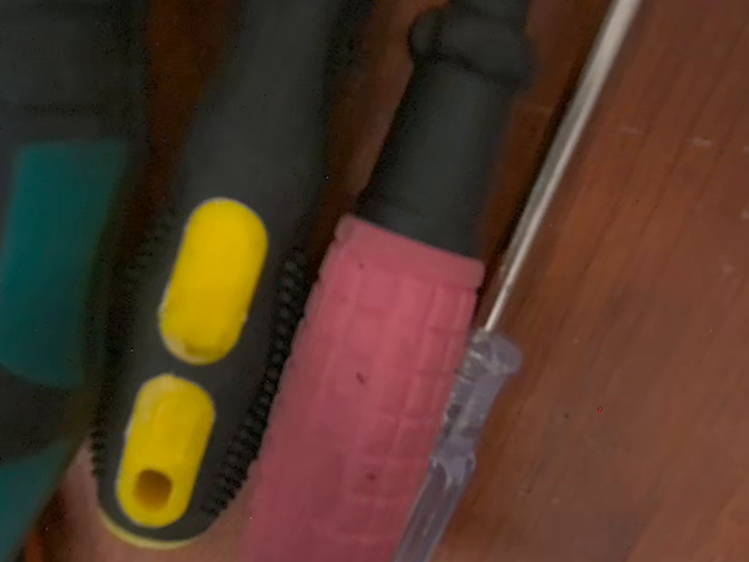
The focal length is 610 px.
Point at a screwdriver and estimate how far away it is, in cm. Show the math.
Position in the image: (220, 267)
Edges: (187, 142), (323, 185)
Span in pixels = √((323 - 187)² + (185 - 142)²) = 143 px
Physical span ≈ 1.8 cm
Distance from the camera = focal length · physical span / span in pixels = 610 · 1.8 / 143 = 7.7 cm
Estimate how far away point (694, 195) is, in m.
0.094
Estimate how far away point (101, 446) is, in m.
0.086
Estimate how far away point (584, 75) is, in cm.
8.8
